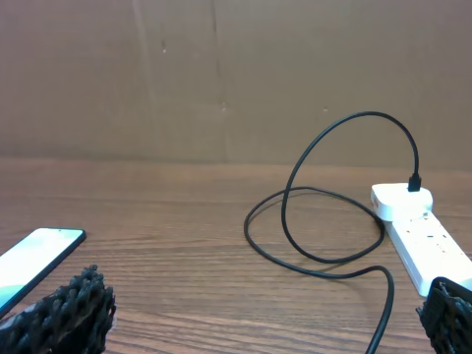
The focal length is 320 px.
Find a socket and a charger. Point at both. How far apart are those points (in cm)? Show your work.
Socket: at (422, 239), depth ≈ 36.4 cm
Charger: at (400, 202), depth ≈ 39.4 cm
Difference across the image ≈ 4.2 cm
Depth difference = 39.4 - 36.4 = 3.0 cm
Distance = √(difference across the image² + depth difference²) = √(4.2² + 3.0²) = 5.2 cm
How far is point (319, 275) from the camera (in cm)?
35.3
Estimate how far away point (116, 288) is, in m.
0.34
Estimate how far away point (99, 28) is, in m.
0.57
